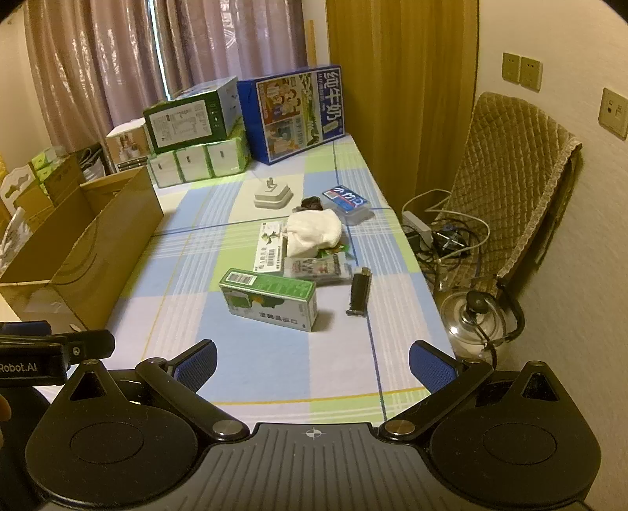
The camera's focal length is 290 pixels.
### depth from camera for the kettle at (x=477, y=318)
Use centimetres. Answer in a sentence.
The camera is separated from the kettle at (x=477, y=318) by 49.9 centimetres.

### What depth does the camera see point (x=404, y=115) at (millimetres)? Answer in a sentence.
The depth of point (x=404, y=115) is 835 millimetres.

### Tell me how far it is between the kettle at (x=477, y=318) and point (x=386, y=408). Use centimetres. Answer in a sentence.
The kettle at (x=477, y=318) and point (x=386, y=408) are 33.2 centimetres apart.

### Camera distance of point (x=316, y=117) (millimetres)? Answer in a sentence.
The distance between the lens and point (x=316, y=117) is 725 millimetres.

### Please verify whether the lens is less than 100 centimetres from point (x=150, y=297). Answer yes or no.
Yes.

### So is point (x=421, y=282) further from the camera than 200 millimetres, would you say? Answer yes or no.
Yes.

